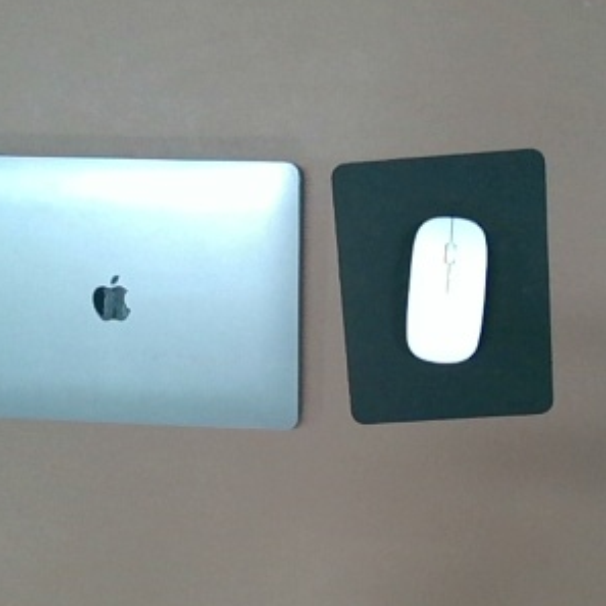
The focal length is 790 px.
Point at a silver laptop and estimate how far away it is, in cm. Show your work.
Pixel: (105, 288)
Endpoints: (105, 420), (110, 159)
Apparent size = sqrt((110 - 105)^2 + (420 - 159)^2) = 261 px
Real size ≈ 21.1 cm
Depth = focal length * real size / apparent size = 790 * 21.1 / 261 = 63.9 cm
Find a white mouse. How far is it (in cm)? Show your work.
Pixel: (449, 251)
Endpoints: (441, 361), (452, 217)
Apparent size = sqrt((452 - 441)^2 + (361 - 217)^2) = 144 px
Real size ≈ 11.2 cm
Depth = focal length * real size / apparent size = 790 * 11.2 / 144 = 61.4 cm
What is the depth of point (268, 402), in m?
0.644
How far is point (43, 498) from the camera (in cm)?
67.9
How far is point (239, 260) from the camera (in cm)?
62.0
